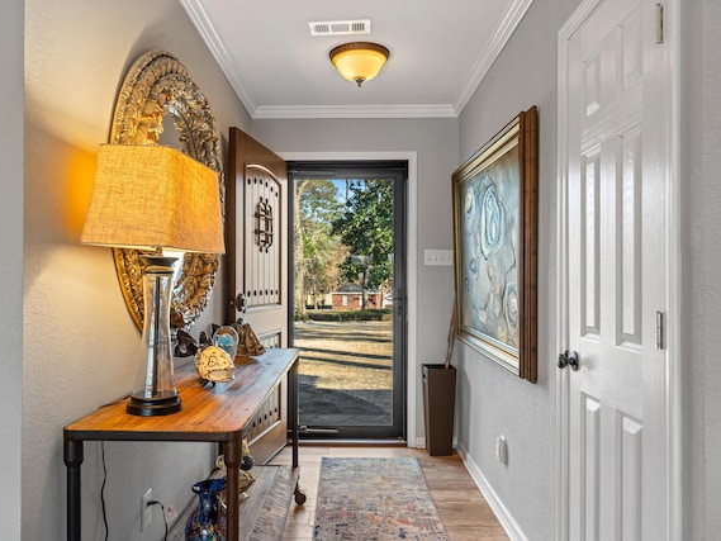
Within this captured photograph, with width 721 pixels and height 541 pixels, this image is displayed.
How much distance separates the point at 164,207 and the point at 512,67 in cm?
195

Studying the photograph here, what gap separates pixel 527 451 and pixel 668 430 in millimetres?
1189

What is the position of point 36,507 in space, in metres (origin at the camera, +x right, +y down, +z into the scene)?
(-0.80, 0.58, 1.30)

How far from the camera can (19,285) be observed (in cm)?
126

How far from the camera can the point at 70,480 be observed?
4.50 ft

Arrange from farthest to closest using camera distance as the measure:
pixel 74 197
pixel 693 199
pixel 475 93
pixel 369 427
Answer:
pixel 369 427, pixel 475 93, pixel 74 197, pixel 693 199

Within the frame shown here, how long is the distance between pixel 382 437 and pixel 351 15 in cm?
296

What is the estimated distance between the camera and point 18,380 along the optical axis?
124cm

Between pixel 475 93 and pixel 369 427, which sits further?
pixel 369 427

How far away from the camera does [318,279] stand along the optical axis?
418 centimetres

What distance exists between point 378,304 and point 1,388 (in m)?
3.11

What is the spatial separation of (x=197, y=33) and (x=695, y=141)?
86.6 inches

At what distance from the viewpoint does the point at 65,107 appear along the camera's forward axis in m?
1.42

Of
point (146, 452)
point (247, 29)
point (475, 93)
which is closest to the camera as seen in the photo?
point (146, 452)

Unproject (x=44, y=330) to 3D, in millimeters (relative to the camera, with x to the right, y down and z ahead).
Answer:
(-799, 151, 1343)

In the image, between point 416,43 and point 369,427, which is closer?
point 416,43

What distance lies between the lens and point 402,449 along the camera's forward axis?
155 inches

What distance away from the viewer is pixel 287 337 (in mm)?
4018

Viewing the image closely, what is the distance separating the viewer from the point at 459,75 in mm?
3350

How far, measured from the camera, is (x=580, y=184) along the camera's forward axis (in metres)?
1.85

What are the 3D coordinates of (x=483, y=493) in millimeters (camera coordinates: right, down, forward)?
(699, 1271, 3093)

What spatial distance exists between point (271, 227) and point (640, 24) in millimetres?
2604

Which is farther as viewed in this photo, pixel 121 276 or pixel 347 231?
pixel 347 231
